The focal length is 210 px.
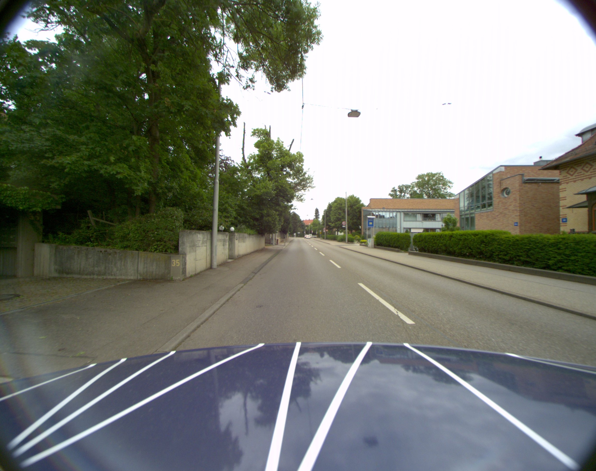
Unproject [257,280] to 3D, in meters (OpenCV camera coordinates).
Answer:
(-1.64, 1.66, 8.21)

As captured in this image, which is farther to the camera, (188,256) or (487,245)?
(487,245)

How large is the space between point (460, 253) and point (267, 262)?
1080 centimetres

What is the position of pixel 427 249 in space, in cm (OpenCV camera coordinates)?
(873, 79, 1425)

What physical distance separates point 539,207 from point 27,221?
31.6 meters

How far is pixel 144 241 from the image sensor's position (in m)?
6.67

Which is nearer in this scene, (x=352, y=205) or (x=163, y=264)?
(x=163, y=264)

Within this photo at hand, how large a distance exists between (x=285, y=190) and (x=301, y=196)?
4073mm

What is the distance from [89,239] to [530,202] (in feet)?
95.8

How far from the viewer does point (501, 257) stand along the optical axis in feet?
30.7

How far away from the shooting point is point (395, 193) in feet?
233

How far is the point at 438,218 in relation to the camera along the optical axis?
4184cm

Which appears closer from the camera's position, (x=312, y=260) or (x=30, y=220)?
(x=30, y=220)

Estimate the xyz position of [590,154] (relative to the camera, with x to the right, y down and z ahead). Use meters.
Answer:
(18.28, -5.19, 13.13)

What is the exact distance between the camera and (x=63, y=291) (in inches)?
226

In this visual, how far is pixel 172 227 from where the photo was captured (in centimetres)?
688

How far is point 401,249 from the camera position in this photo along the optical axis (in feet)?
60.4

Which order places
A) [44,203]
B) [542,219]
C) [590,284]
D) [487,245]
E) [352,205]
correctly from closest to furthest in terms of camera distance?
[590,284] → [44,203] → [487,245] → [542,219] → [352,205]

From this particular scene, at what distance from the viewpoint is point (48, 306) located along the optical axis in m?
4.70

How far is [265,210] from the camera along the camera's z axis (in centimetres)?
1778

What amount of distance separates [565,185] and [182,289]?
24.7 metres

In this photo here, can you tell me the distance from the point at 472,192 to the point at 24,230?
34.1 metres

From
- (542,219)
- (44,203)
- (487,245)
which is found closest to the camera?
(44,203)
